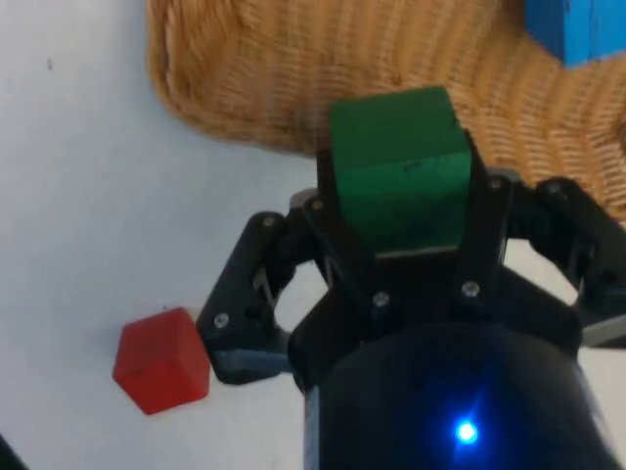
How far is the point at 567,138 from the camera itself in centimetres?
35.5

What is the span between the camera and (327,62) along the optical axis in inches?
12.53

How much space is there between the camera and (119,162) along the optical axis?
1.193ft

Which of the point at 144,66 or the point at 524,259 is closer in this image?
the point at 144,66

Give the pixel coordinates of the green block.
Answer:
(400, 169)

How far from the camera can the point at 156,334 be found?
42.5 centimetres

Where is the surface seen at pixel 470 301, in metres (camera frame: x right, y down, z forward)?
(0.034, 0.012, 0.130)

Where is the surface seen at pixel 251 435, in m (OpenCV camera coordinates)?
(-0.058, 0.173, 0.545)

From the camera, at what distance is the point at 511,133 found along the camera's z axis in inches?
13.53

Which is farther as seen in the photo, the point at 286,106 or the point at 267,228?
the point at 286,106

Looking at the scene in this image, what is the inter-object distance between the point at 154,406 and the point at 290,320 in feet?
0.381

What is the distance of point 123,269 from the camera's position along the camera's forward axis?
415mm

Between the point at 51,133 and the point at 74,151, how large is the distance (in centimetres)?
1.6

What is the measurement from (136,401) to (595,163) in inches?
13.36

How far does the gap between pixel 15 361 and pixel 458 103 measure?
37.9 cm

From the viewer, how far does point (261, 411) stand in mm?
525

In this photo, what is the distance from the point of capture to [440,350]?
0.378ft

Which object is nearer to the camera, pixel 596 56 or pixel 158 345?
pixel 596 56
